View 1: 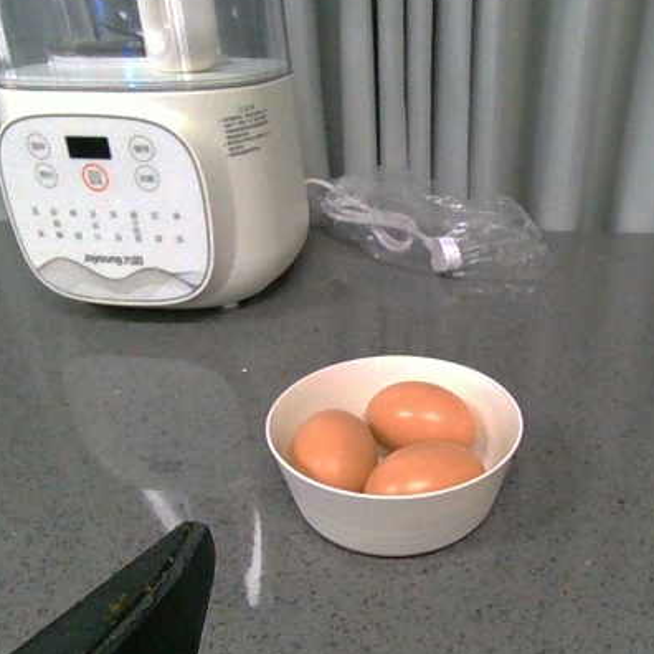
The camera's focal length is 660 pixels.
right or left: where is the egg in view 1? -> Right.
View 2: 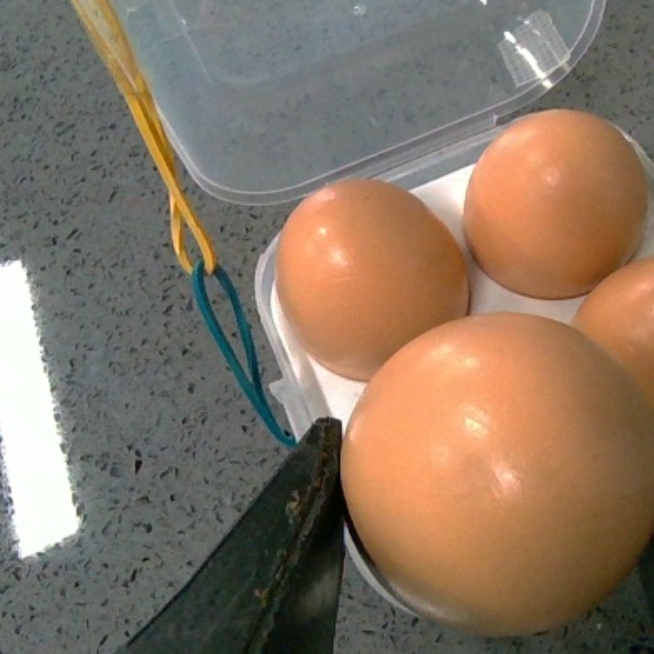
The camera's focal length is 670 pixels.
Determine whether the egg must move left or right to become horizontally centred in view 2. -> Left.
